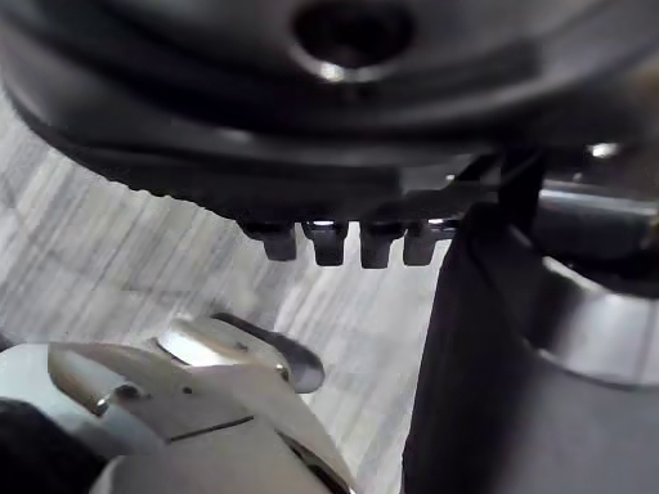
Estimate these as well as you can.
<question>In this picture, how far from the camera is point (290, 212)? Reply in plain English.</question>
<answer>The z-distance from the camera to point (290, 212) is 0.090 meters.</answer>
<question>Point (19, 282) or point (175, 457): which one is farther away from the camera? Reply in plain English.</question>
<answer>Measured from the camera, the farther of point (19, 282) and point (175, 457) is point (19, 282).</answer>
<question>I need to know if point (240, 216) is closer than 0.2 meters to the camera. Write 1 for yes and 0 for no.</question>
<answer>1</answer>
